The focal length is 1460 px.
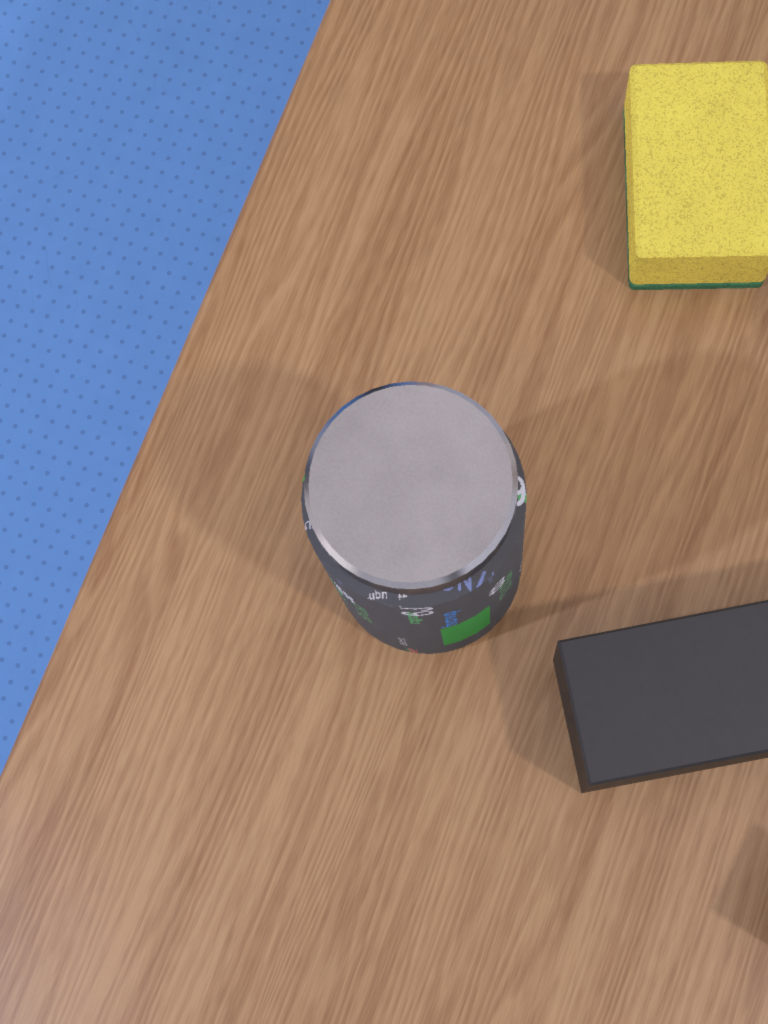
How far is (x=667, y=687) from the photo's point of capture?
57.5 centimetres

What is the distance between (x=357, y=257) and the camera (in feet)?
2.265

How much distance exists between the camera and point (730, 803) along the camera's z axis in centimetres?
61.8

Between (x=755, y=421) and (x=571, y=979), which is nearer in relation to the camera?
(x=571, y=979)

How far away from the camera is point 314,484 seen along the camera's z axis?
20.36 inches

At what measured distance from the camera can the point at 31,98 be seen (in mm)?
1701

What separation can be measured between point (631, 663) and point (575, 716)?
3.1cm

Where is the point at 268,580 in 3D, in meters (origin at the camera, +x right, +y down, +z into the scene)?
(-0.052, 0.031, 0.656)

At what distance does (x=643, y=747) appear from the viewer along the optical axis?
570 mm

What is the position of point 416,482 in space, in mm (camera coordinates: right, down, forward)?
(11, -10, 515)

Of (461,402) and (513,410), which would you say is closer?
(461,402)

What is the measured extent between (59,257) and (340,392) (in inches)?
41.76

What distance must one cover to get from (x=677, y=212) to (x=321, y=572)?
223mm

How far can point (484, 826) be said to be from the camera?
2.046ft

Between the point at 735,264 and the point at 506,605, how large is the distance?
182mm

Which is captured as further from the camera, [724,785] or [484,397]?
[484,397]

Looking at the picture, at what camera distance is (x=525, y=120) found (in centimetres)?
70.0
